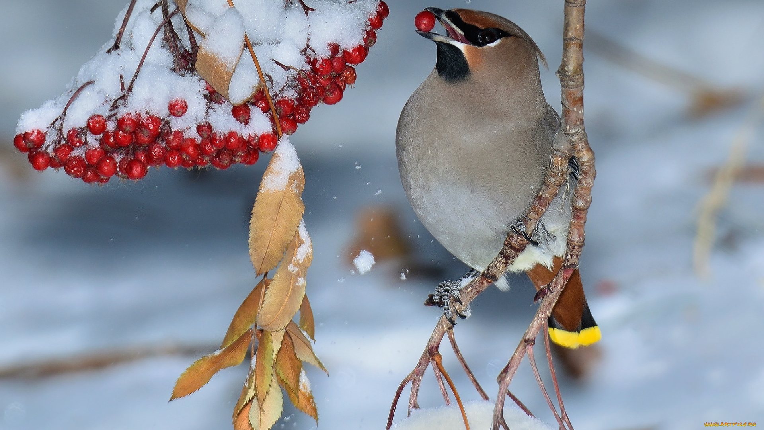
I'd like to know the width of the bird near x=490, y=159. (in mm) Answer in JSON.

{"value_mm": 83}

What is the length of the yellow leaf near x=277, y=209 at its widest or tallest, whichever is longer, in mm? Answer in JSON.

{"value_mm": 55}

Depth check: which is nearer the camera, the bird near x=490, y=159 or the yellow leaf near x=277, y=209? Answer in JSON.

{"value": "yellow leaf"}

Set the gripper width for the yellow leaf near x=277, y=209: how wide is it, in mm? Answer in JSON.

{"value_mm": 20}

From where this photo was taken, how far away is the thin twig near x=554, y=376, in mm? Answer in JSON.

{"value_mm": 476}

Taking depth into account, what's the distance between the thin twig near x=554, y=376 and the yellow leaf near x=277, y=209, in mm? Answer in JSON.

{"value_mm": 150}

